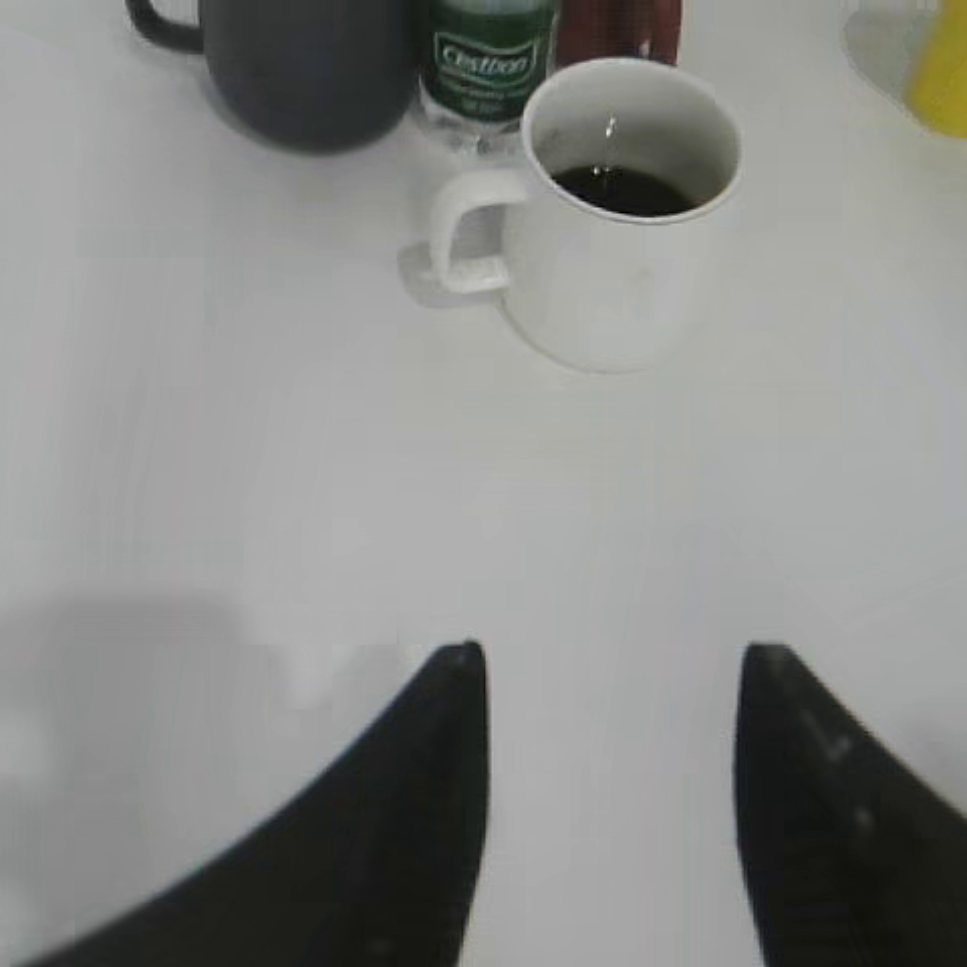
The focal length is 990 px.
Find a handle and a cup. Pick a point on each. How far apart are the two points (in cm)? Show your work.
Handle: pixel (480, 190), depth ≈ 34.7 cm
Cup: pixel (597, 272), depth ≈ 35.3 cm
Offset in the image plane ≈ 4.9 cm
Depth offset = 35.3 − 34.7 = 0.6 cm
Straight-line distance = √(offset in the image plane² + depth offset²) = √(4.9² + 0.6²) = 4.9 cm
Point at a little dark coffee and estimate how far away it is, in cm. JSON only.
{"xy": [615, 190], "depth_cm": 41.2}
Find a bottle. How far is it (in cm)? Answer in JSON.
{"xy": [490, 49], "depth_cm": 39.9}
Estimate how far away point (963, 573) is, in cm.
37.5
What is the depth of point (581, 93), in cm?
37.3
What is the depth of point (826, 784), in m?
0.086
